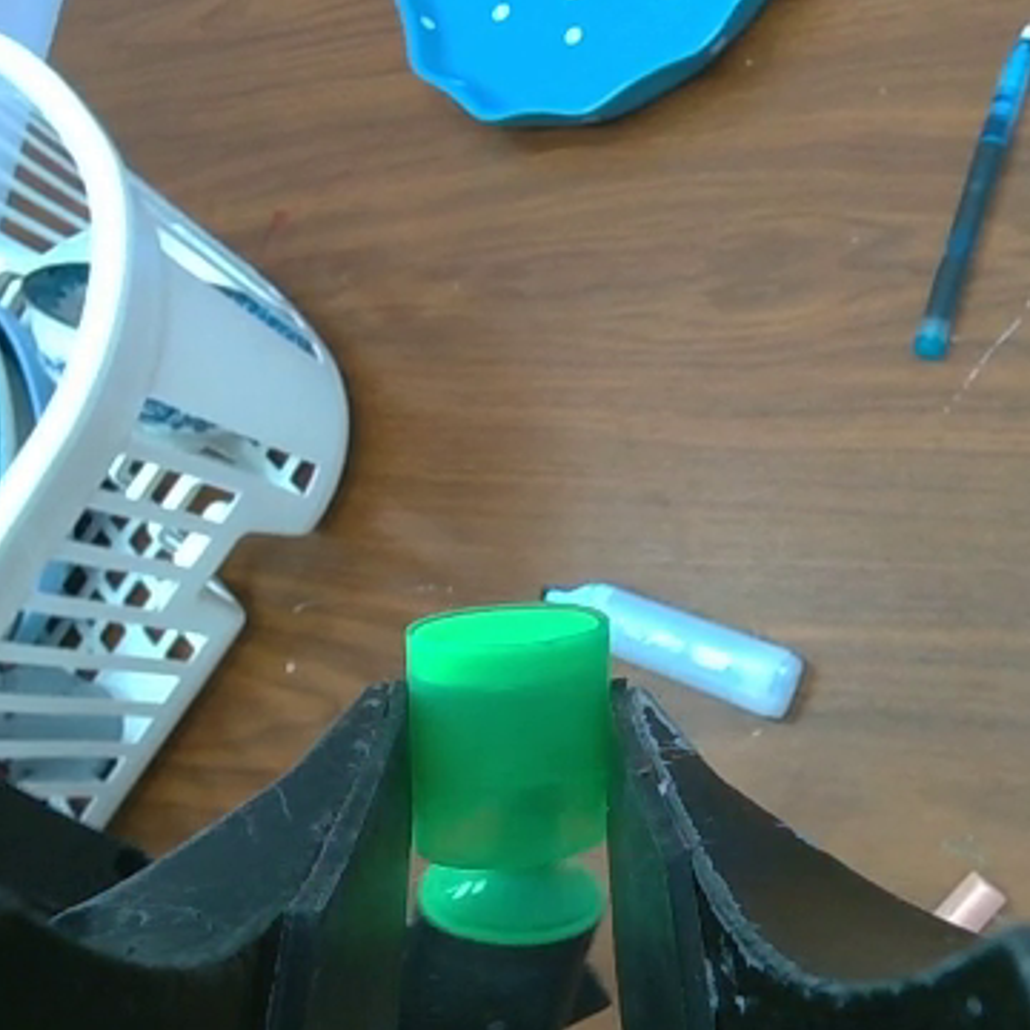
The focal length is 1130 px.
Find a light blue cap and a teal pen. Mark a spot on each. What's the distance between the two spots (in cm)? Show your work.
Light blue cap: at (685, 648), depth ≈ 38.5 cm
Teal pen: at (977, 190), depth ≈ 37.5 cm
Gap across the image ≈ 18.2 cm
Depth gap = 38.5 - 37.5 = 1.0 cm
Total distance = √(gap across the image² + depth gap²) = √(18.2² + 1.0²) = 18.2 cm
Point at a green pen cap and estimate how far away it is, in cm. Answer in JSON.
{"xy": [507, 690], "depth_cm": 13.5}
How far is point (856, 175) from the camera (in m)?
0.405
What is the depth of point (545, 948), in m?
0.165
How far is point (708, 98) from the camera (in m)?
0.444
